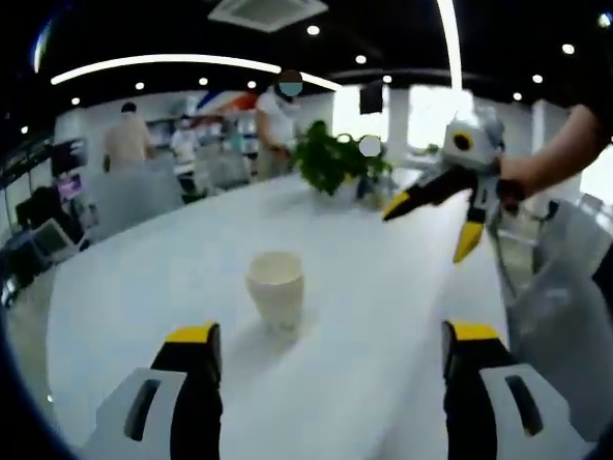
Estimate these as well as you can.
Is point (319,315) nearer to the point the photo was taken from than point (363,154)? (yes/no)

yes

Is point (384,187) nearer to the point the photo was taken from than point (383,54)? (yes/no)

yes

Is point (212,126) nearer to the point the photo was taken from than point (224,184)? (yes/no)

no

